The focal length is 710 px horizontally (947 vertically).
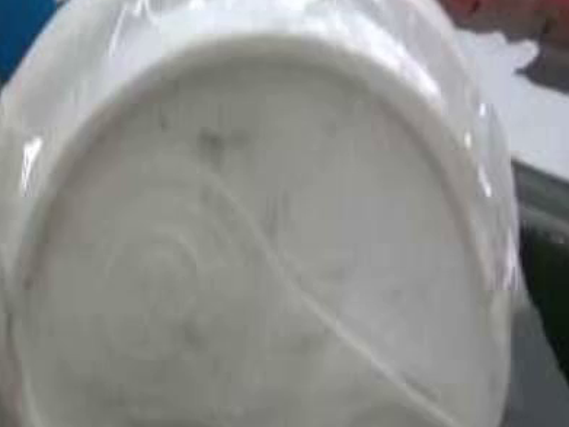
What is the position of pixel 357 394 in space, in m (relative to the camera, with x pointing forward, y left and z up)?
(0.106, -0.010, -0.020)

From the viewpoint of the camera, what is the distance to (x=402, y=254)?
102 millimetres

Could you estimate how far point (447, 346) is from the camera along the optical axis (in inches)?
4.23

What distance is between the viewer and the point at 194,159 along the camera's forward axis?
9.3cm

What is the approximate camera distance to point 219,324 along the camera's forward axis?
0.100m

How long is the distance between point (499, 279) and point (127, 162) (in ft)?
0.177

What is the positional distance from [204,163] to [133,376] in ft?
0.085

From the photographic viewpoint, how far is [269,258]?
9.9cm

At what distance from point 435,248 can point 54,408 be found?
2.24 inches

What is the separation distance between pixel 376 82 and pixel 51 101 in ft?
0.147

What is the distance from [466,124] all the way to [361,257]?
0.020 m

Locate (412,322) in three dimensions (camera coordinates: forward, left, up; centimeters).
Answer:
(10.5, -1.8, -1.2)

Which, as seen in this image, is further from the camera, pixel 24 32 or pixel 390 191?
pixel 24 32

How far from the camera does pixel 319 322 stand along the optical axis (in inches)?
4.03

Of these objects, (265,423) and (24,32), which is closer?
(265,423)

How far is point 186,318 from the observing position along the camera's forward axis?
9.9 cm

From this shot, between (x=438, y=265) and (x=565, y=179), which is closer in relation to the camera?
(x=438, y=265)

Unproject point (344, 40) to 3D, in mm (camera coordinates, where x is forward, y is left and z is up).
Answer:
(93, -7, 17)

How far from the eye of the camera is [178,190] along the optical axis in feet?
0.308

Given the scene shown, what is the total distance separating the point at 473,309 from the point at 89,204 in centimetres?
5.5

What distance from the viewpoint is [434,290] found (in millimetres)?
105
